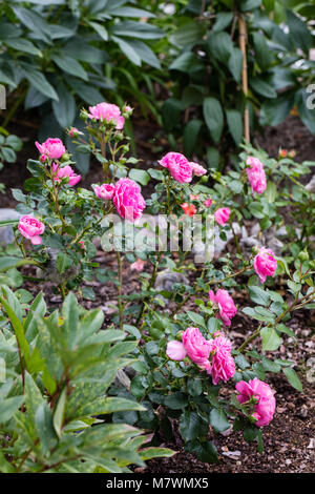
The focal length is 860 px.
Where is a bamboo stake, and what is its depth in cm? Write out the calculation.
Position in the image: (244, 74)
Edge pixels: (242, 15), (248, 142)
Size in the image = sqrt((248 - 242)^2 + (142 - 15)^2) = 127 px
Real size ≈ 32.0 cm
Depth = focal length * real size / size in the image = 860 * 32.0 / 127 = 216.7 cm
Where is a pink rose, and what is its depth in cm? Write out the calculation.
Position in the image: (260, 398)
Edge pixels: (244, 381), (270, 422)
Size in the image = sqrt((270 - 244)^2 + (422 - 381)^2) = 49 px
Real size ≈ 7.6 cm
Depth = focal length * real size / size in the image = 860 * 7.6 / 49 = 133.4 cm
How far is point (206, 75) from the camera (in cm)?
224.3
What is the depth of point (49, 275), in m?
1.507
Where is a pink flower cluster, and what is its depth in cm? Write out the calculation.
Position in the image: (205, 353)
Edge pixels: (171, 341), (234, 367)
Size in the image = sqrt((234 - 171)^2 + (367 - 341)^2) = 68 px
Real size ≈ 10.3 cm
Depth = focal length * real size / size in the image = 860 * 10.3 / 68 = 130.3 cm
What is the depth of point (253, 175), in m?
1.591
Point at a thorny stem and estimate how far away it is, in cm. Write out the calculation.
Position in the image: (209, 283)
Edge pixels: (171, 313), (250, 266)
Size in the image = sqrt((250 - 171)^2 + (313 - 266)^2) = 92 px
Real size ≈ 16.5 cm
Depth = focal length * real size / size in the image = 860 * 16.5 / 92 = 154.2 cm
